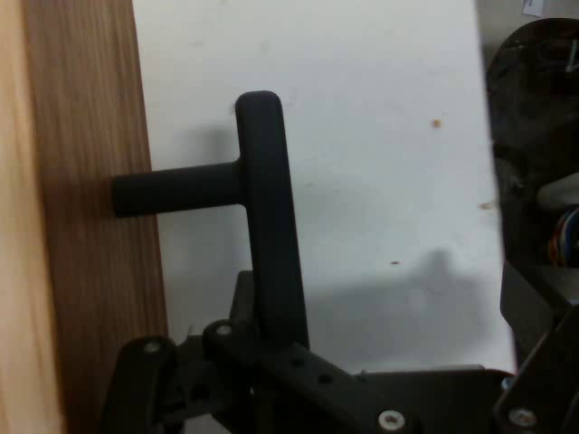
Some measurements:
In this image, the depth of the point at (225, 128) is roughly 0.228 meters.
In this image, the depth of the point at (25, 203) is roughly 0.109 meters.
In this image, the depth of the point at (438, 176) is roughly 0.226 meters.
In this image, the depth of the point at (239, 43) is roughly 0.230 meters.
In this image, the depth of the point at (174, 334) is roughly 0.224 meters.
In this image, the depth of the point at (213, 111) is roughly 0.229 meters.
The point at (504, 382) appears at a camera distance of 0.112 meters.
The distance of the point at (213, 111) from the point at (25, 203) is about 0.128 meters.
